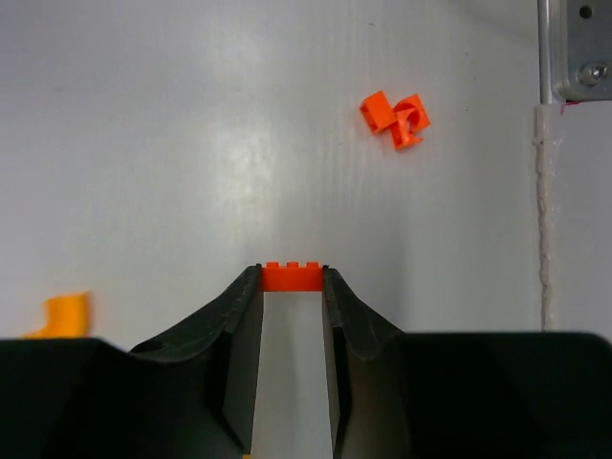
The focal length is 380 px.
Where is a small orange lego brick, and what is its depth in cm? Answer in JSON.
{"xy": [292, 277], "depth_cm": 14.9}
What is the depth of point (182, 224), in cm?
18.3
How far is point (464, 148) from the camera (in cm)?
18.7
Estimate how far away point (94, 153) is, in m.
0.180
